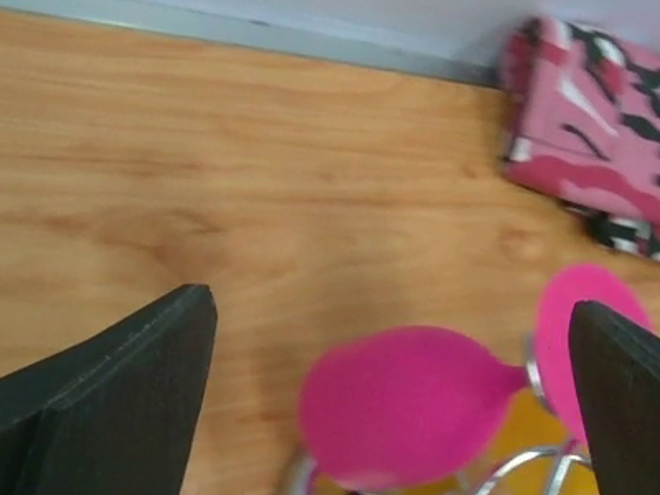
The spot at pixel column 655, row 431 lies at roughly 94 mm from the camera.
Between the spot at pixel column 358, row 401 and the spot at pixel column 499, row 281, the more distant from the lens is the spot at pixel column 499, row 281.
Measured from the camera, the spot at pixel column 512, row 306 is 595 mm away.
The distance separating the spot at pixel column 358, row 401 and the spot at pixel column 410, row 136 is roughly 297 mm.
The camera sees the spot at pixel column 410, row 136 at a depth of 587 mm.
